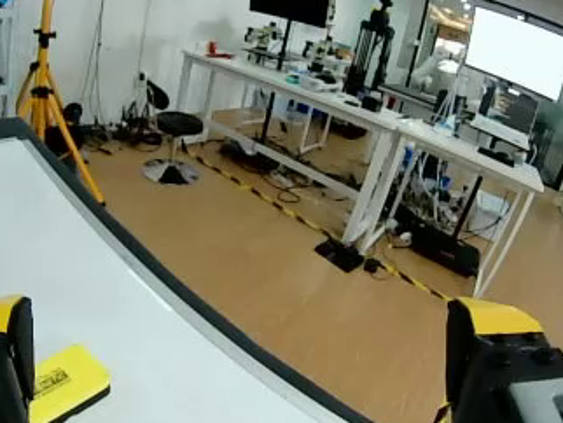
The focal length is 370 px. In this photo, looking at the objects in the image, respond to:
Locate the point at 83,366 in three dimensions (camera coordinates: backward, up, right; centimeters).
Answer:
(-26.5, -14.2, -16.3)

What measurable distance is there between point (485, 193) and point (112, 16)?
11.411 ft

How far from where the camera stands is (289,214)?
7.404 feet

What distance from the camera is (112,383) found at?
28.5 cm

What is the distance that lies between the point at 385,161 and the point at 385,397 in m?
1.186

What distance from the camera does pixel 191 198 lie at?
2124 millimetres

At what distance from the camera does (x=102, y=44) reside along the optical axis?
224.8cm

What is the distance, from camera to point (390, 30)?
3.826 m

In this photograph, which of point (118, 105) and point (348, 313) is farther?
point (118, 105)

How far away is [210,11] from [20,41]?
179.5 centimetres

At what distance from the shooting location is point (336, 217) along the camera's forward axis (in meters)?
2.343

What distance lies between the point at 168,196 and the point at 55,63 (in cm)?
125.2

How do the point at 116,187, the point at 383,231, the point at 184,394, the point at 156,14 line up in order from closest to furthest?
1. the point at 184,394
2. the point at 116,187
3. the point at 383,231
4. the point at 156,14

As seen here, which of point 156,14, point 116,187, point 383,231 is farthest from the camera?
point 156,14

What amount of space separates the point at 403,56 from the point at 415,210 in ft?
12.056

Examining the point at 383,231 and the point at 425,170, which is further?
the point at 425,170

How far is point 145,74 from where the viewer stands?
269.9 centimetres

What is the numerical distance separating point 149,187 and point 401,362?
1.648 metres

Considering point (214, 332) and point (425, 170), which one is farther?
point (425, 170)

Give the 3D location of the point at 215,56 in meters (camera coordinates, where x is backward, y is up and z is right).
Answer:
(-2.389, 1.078, -0.452)

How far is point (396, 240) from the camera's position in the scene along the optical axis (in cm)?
225.0

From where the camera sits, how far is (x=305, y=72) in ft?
6.872

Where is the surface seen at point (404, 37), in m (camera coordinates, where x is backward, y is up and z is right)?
(-5.064, 2.608, 1.999)
